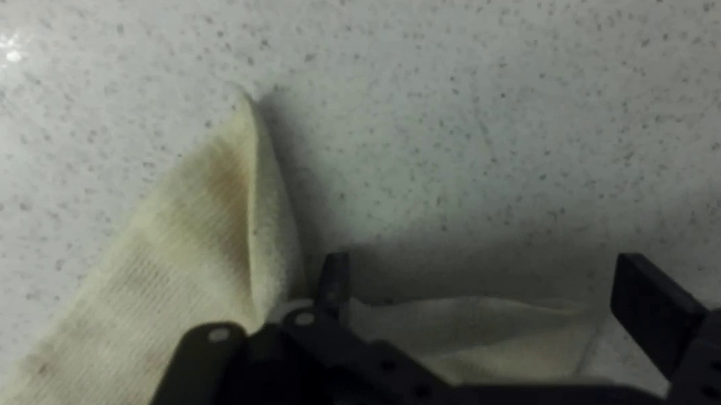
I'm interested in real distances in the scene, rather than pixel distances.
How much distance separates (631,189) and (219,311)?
0.142 meters

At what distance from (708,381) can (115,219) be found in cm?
16.0

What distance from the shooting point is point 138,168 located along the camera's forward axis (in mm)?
155

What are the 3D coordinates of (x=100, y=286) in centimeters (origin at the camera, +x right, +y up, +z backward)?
(-8.3, -2.7, -16.1)

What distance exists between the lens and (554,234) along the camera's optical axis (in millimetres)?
164

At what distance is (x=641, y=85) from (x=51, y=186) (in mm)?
186

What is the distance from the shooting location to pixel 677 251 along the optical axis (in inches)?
6.56

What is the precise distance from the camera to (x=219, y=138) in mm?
152

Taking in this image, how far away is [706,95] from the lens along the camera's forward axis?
0.498 ft

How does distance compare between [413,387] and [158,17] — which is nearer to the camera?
[413,387]

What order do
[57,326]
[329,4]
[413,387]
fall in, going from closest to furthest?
[413,387] → [329,4] → [57,326]

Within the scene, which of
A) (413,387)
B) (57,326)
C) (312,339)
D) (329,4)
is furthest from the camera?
(57,326)

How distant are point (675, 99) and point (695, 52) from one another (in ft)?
0.049

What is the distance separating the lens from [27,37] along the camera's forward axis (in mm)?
143

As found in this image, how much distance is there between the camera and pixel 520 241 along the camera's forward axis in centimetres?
16.4

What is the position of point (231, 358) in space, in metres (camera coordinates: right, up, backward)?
(-0.026, -0.032, -0.102)

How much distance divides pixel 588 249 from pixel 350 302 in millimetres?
83

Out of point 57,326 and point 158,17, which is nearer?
point 158,17

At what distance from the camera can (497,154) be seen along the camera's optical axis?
0.510ft

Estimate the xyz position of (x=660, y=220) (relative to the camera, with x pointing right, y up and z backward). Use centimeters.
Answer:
(10.3, -0.6, -16.3)

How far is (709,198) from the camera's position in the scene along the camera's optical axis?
0.161m

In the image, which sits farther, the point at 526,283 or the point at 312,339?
the point at 526,283

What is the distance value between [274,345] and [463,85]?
93 mm
